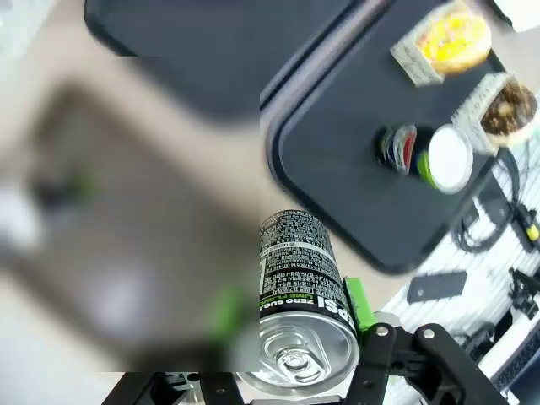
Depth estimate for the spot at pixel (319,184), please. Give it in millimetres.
340 millimetres.

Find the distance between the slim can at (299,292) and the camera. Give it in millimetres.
115 millimetres.

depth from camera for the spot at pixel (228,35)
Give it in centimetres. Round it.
29 centimetres.

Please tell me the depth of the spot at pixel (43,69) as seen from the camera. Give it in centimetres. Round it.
27 centimetres.

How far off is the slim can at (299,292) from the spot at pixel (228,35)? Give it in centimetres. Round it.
28 centimetres.

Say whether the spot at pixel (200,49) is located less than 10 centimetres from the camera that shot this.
No.

